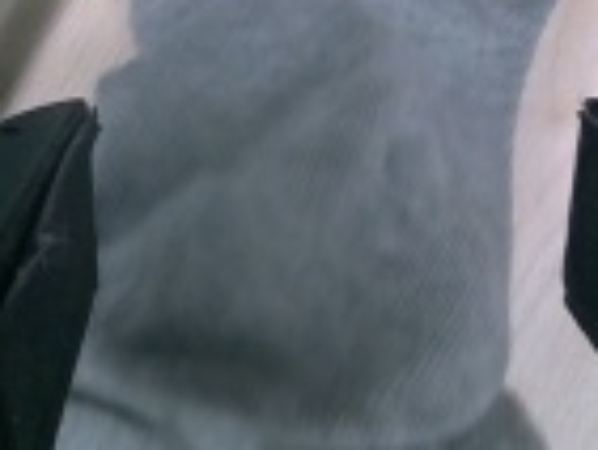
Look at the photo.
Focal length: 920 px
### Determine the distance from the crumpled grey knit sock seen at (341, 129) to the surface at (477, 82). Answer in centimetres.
3.0 cm.

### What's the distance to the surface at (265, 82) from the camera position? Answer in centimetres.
16.9 cm.

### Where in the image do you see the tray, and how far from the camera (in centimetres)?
No tray in view.

